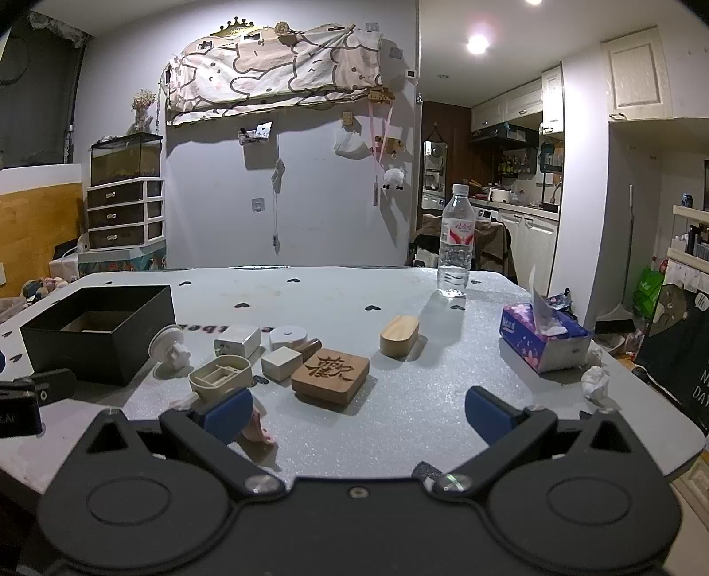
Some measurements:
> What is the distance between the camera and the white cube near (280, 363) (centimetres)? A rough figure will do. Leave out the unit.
35
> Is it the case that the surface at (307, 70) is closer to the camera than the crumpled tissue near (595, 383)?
nope
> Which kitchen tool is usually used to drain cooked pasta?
A colander
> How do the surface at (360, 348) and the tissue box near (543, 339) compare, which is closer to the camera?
tissue box near (543, 339)
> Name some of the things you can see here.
Bottle, tissue box, black box, drawers, kitchen cabinets
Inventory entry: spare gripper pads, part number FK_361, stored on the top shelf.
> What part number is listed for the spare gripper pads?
The part number listed is FK_361.
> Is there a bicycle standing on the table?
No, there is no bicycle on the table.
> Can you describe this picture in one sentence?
A black gripper reaches over a white table holding a bottle, a tissue box, an open black box and several small objects, with a kitchen in the background.
